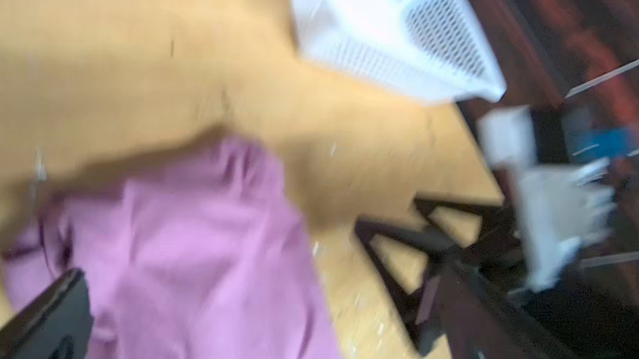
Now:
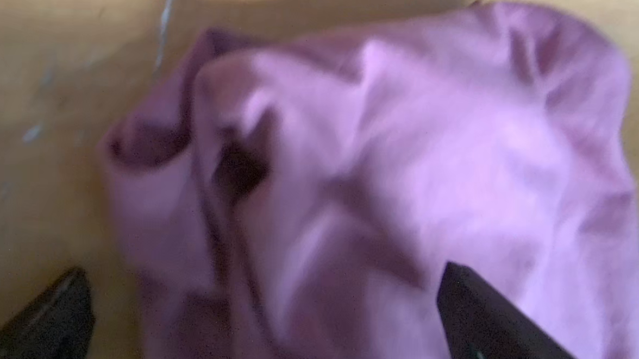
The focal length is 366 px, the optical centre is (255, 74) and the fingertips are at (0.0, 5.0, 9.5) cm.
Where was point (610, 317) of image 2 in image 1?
[304, 289]
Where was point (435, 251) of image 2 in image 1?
[175, 272]
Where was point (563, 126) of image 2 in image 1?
[256, 197]
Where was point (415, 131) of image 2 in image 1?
[155, 218]
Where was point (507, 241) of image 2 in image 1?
[216, 259]
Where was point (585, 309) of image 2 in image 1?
[287, 286]
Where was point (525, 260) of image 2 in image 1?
[225, 266]
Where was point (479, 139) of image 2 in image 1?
[191, 215]
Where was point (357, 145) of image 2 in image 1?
[132, 230]
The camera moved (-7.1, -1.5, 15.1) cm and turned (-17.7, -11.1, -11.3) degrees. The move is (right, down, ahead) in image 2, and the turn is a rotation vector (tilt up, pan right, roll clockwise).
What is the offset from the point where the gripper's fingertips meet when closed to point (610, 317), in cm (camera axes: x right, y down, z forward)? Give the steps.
Same point in image 1: (304, 289)
Lens distortion: small
With the camera's turn undone = (304, 289) rotated by (17.7, 11.1, 11.3) degrees = (339, 173)
Shift in x = 339 − 610 = -271 px
Pixels from centre = 339 − 255 = 84 px
Depth = (focal length × move right − pixels from centre × move ahead) ÷ shift = (366 × (-7.1) − 84 × 15.1) ÷ (-271) = (-2598.6 − 1268.4) ÷ (-271) = -3867 ÷ (-271) = 14.3 cm
Right of the camera ≈ 14.0 cm
Down from the camera ≈ 9.0 cm
From the fingertips = (right, down, depth) − fingertips = (14.0, 9.0, 14.3) − (0.0, 5.0, 9.5) = (14.0, 4.0, 4.8) cm
Would the fingertips close on that exact spot? no
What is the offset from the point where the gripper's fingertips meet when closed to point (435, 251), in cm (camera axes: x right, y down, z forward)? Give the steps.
Same point in image 1: (175, 272)
Lens distortion: small
With the camera's turn undone = (175, 272) rotated by (17.7, 11.1, 11.3) degrees = (229, 130)
Shift in x = 229 − 435 = -206 px
Pixels from centre = 229 − 255 = -26 px
Depth = (focal length × move right − pixels from centre × move ahead) ÷ shift = (366 × (-7.1) − (-26) × 15.1) ÷ (-206) = (-2598.6 − (-392.6)) ÷ (-206) = -2206 ÷ (-206) = 10.7 cm
Right of the camera ≈ 5.3 cm
Down from the camera ≈ 4.9 cm
From the fingertips = (right, down, depth) − fingertips = (5.3, 4.9, 10.7) − (0.0, 5.0, 9.5) = (5.3, -0.1, 1.2) cm
Would the fingertips close on that exact spot? no
